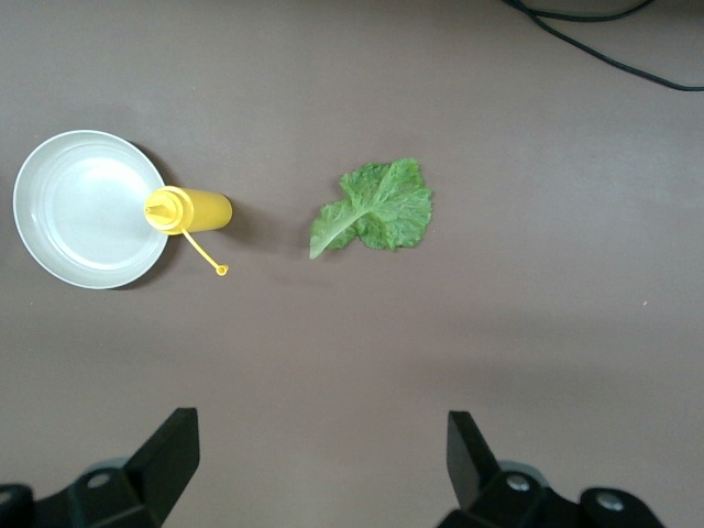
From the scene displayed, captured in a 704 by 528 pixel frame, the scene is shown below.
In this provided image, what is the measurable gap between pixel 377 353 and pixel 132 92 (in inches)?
18.18

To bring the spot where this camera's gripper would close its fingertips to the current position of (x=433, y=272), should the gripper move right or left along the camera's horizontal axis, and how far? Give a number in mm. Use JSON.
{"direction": "right", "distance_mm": 115}

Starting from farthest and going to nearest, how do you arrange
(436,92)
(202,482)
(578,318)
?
(202,482) > (578,318) > (436,92)

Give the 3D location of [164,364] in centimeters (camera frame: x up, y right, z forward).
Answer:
(-13.6, -26.2, 58.3)

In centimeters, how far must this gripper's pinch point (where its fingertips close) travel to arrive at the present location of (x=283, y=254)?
41.2

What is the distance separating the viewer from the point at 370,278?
564 millimetres

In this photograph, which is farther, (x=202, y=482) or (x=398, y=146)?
(x=202, y=482)

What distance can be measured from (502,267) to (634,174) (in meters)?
0.204

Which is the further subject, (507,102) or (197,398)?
(197,398)

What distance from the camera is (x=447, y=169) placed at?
21.38 inches

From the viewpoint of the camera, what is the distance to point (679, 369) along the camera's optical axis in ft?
1.887

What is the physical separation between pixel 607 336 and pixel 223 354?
0.521 meters

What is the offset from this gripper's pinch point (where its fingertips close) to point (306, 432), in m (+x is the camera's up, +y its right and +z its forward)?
(-0.174, -0.057, 0.431)

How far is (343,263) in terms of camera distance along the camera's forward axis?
1.842ft

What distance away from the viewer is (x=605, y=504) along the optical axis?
0.094 metres

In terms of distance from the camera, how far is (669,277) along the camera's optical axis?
21.97 inches

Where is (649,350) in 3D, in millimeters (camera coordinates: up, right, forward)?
(-115, 400, 572)

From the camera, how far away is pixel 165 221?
40.1 centimetres

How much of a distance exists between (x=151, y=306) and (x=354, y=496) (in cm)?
39.1

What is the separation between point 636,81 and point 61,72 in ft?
2.364

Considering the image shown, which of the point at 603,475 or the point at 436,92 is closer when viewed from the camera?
the point at 436,92

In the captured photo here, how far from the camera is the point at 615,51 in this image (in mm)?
520

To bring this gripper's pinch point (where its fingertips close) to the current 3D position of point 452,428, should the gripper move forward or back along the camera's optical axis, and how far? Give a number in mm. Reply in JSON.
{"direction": "back", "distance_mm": 23}

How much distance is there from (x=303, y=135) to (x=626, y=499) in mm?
511

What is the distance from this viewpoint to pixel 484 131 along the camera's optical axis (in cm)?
53.5

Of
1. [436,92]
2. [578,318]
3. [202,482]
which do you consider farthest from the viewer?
[202,482]

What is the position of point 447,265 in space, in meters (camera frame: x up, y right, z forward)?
(0.000, 0.121, 0.560)
